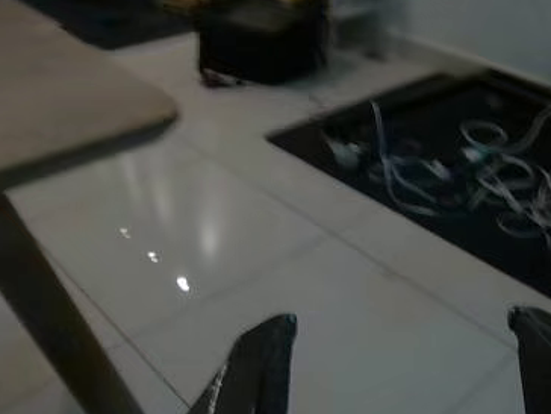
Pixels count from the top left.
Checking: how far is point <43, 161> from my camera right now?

Approximately 43.1 cm.

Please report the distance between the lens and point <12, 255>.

It's about 55.3 cm away.

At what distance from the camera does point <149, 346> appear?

It's 124.3 cm away.

